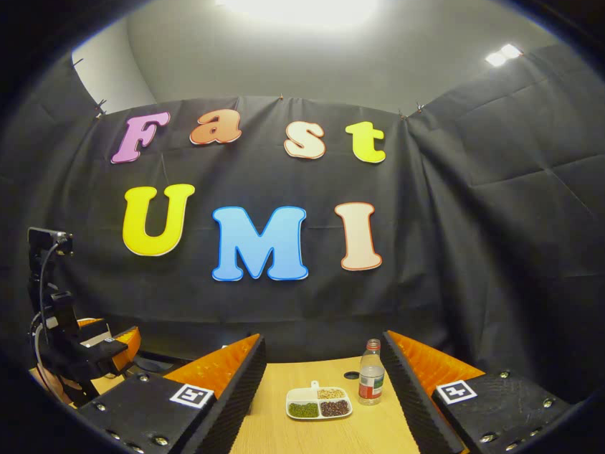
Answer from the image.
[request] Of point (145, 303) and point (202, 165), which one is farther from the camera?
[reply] Point (202, 165).
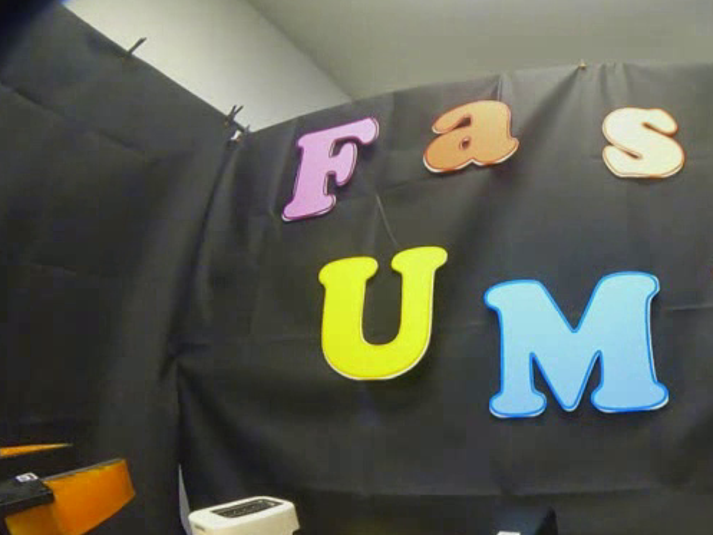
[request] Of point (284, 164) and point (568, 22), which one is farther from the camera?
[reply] Point (568, 22).
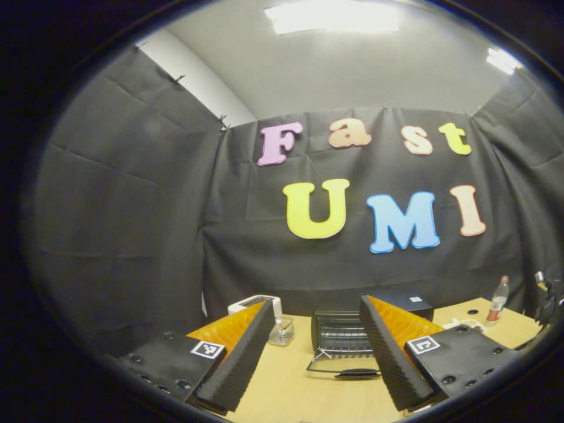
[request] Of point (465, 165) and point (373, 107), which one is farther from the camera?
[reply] Point (373, 107).
